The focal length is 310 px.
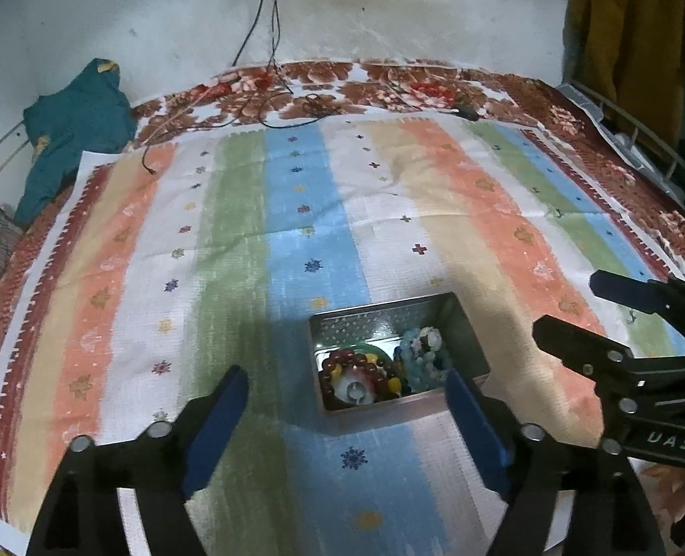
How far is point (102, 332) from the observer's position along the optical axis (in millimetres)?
302

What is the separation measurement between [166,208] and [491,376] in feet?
1.78

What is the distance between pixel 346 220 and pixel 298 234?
7.1 cm

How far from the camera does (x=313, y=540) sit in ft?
0.58

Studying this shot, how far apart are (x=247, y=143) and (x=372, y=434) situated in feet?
1.97

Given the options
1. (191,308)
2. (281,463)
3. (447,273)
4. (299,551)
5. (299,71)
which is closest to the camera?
(299,551)

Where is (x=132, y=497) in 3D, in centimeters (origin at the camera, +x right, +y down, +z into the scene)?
(-20.5, 20.8, 18.3)

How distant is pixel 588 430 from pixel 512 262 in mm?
251

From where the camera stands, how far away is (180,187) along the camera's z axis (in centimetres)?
49.4

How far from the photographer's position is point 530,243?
1.361ft

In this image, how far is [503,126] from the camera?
28.64 inches

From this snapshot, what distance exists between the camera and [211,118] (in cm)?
68.7

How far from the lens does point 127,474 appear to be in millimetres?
55

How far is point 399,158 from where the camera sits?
1.813 feet

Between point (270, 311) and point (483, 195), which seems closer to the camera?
point (270, 311)

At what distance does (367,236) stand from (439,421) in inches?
10.00

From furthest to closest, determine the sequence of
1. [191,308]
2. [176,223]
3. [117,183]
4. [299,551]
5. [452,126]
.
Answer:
1. [452,126]
2. [117,183]
3. [176,223]
4. [191,308]
5. [299,551]

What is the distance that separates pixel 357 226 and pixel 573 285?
13.35 inches

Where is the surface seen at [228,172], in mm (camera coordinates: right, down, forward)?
(-214, -201, 522)

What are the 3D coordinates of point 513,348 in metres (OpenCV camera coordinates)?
(0.193, 0.078, 0.300)

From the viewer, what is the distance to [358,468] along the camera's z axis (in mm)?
225

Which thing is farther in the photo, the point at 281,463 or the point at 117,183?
the point at 117,183

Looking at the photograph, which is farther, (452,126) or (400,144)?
(452,126)
